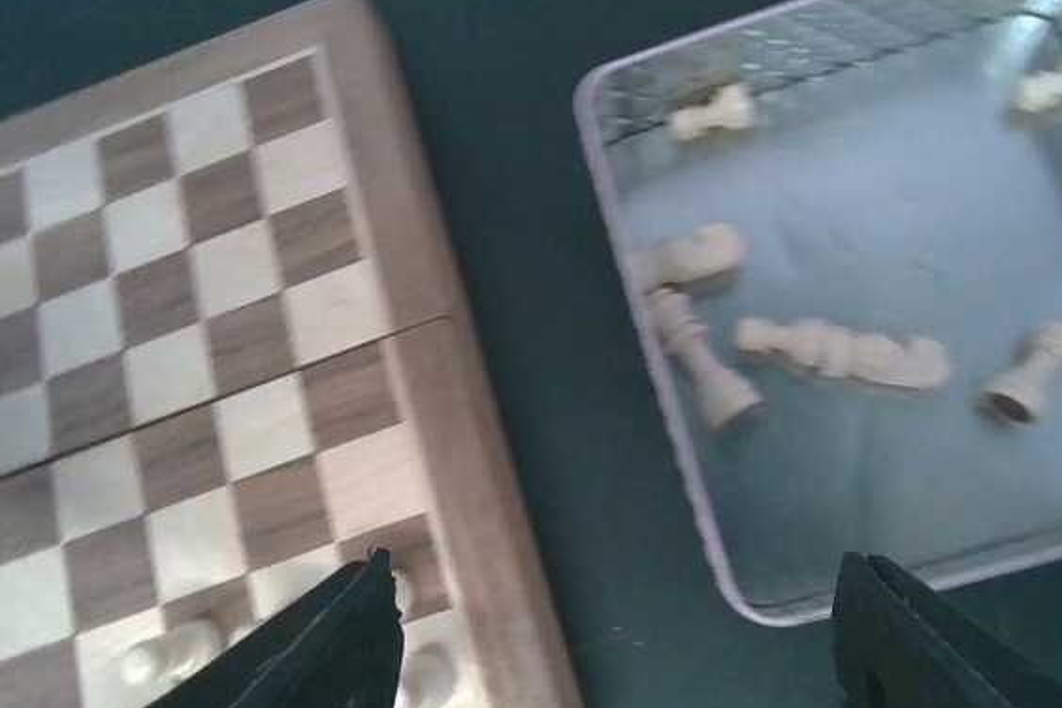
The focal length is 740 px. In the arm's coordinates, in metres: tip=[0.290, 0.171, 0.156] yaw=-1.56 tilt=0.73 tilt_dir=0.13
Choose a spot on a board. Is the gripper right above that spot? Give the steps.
Board: at (245, 392)
Spot straight below the gripper: (667, 569)
Offset right in the picture ~ -0.137 m
Offset up in the picture ~ 0.056 m
Picture right, in the arm's axes = (cos(yaw), sin(yaw)) = (cos(-1.56), sin(-1.56)) = (0.011, -1.000)
Picture up, in the arm's axes = (-sin(yaw), cos(yaw)) = (1.000, 0.011)
Move = offset right * picture right + offset up * picture up = -0.137 * (0.011, -1.000) + 0.056 * (1.000, 0.011) = (0.054, 0.138) m
New position = tip + move = (0.290, 0.171) + (0.054, 0.138) = (0.344, 0.309) m
Distance to move = sqrt(0.054**2 + 0.138**2) = 0.148 m
Lined up (within 0.02 m)? 0.148 >= 0.02, so no
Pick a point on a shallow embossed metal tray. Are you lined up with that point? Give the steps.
Shallow embossed metal tray: at (897, 208)
Spot straight below the gripper: (667, 569)
Offset right in the picture ~ 0.082 m
Offset up in the picture ~ 0.118 m
Picture right, in the arm's axes = (cos(yaw), sin(yaw)) = (cos(-1.56), sin(-1.56)) = (0.011, -1.000)
Picture up, in the arm's axes = (-sin(yaw), cos(yaw)) = (1.000, 0.011)
Move = offset right * picture right + offset up * picture up = 0.082 * (0.011, -1.000) + 0.118 * (1.000, 0.011) = (0.119, -0.081) m
New position = tip + move = (0.290, 0.171) + (0.119, -0.081) = (0.409, 0.090) m
Distance to move = sqrt(0.119**2 + (-0.081)**2) = 0.144 m
Lined up (within 0.02 m)? 0.144 >= 0.02, so no
